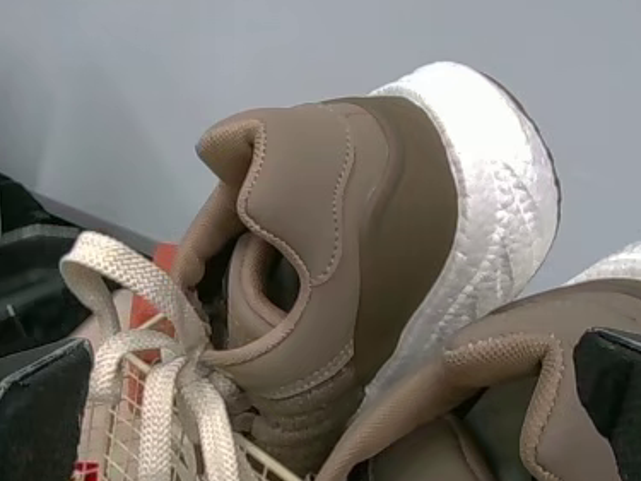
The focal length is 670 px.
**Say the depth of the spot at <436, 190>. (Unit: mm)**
207 millimetres.

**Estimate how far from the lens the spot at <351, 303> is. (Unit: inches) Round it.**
8 inches.

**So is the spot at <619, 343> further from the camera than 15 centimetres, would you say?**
No.

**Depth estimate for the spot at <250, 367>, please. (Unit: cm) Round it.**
21 centimetres.

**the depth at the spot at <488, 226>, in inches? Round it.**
8 inches.

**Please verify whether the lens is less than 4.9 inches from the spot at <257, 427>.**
No.

